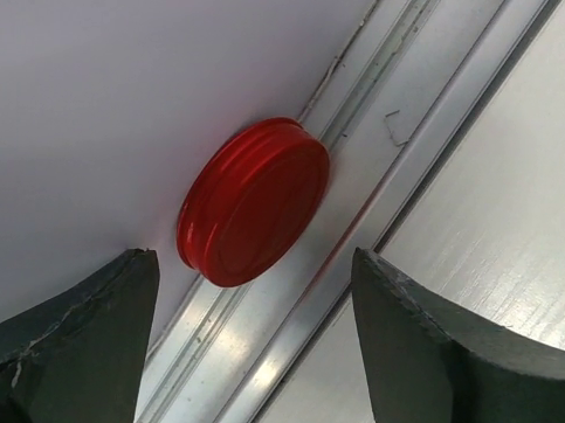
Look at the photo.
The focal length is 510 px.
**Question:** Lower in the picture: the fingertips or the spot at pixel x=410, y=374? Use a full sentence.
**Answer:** In the picture, the spot at pixel x=410, y=374 appears lower than the fingertips.

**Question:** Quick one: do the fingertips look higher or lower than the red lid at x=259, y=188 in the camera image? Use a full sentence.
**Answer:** The fingertips are lower in the camera image.

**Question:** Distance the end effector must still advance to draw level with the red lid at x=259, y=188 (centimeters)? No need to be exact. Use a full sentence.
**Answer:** Along the gripper's pointing direction, the red lid at x=259, y=188 lies ahead of the fingertips by 2 cm.

